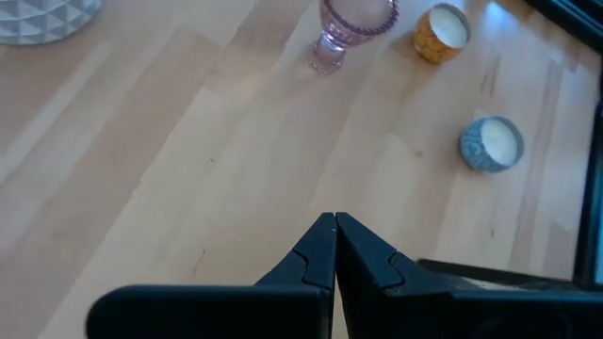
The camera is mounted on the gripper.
The blue-and-white patterned candle stick holder near (491, 137) is approximately 7.0 centimeters in width.
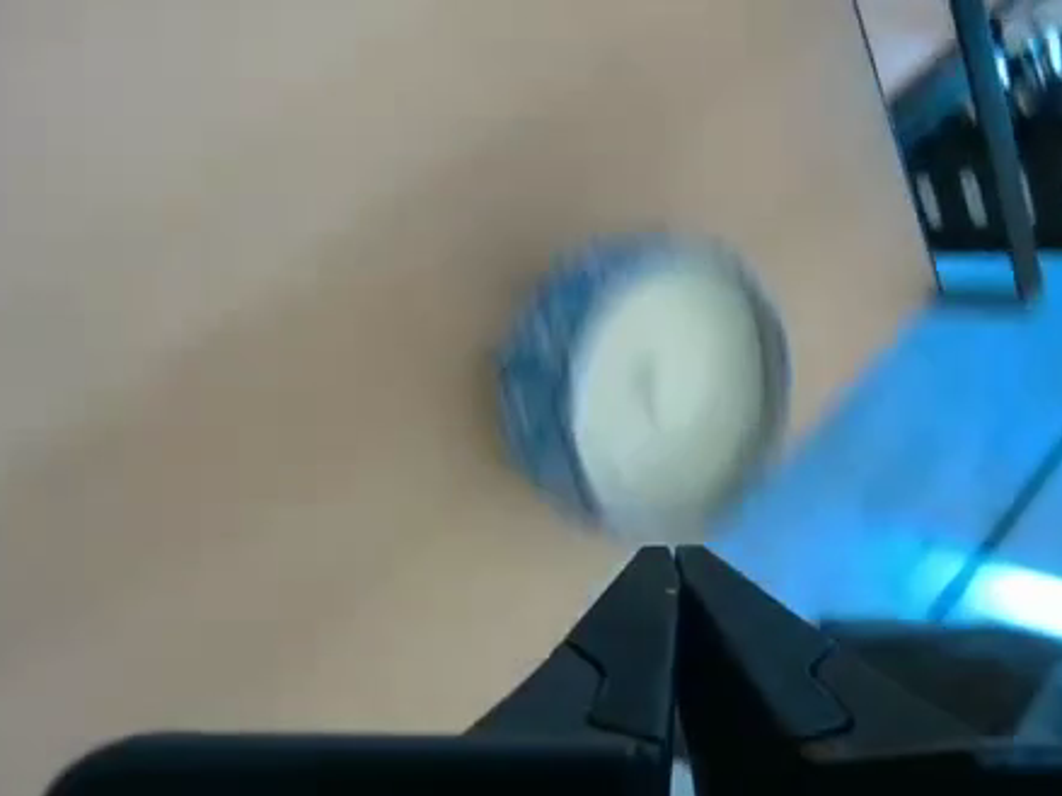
The blue-patterned holder is approximately 6.6 centimeters in width.
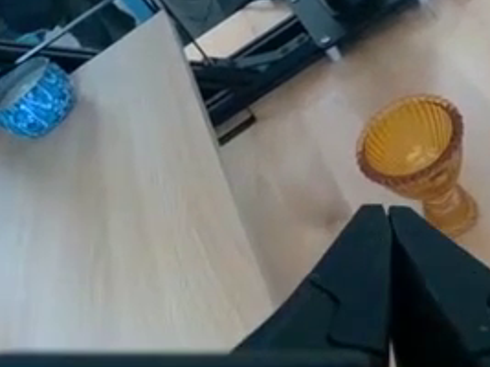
The blue-patterned candle holder is approximately 6.0 centimeters in width.
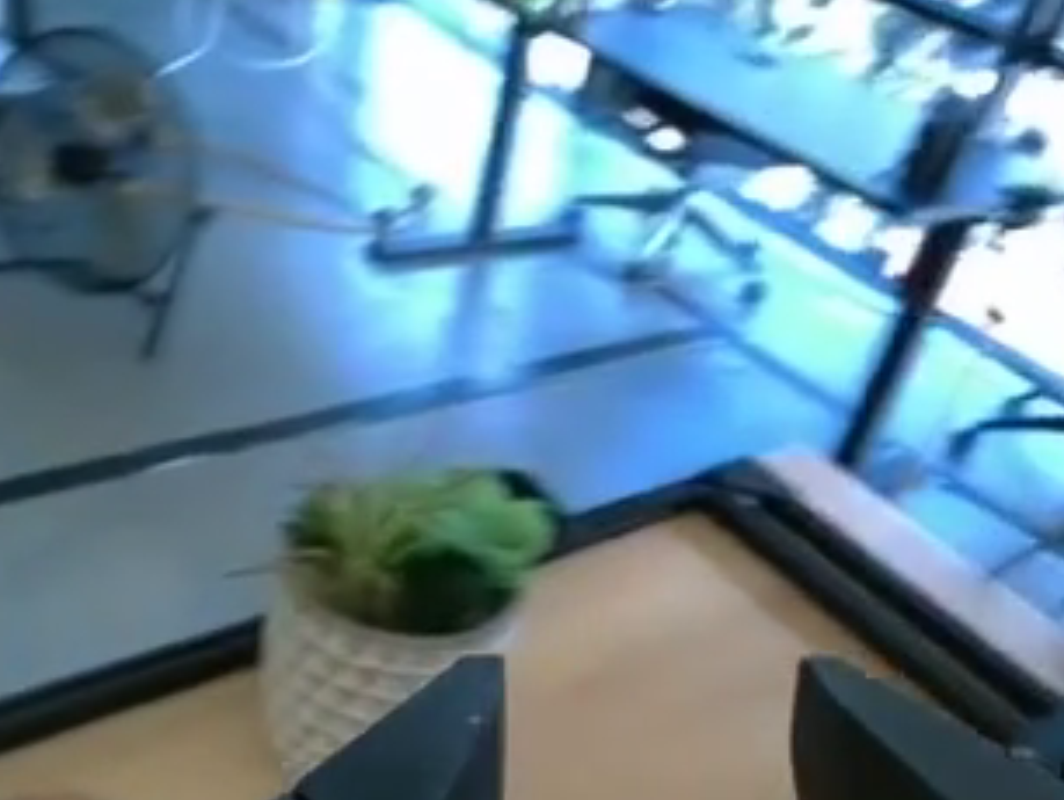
The green plant is approximately 8.2 centimeters in width.
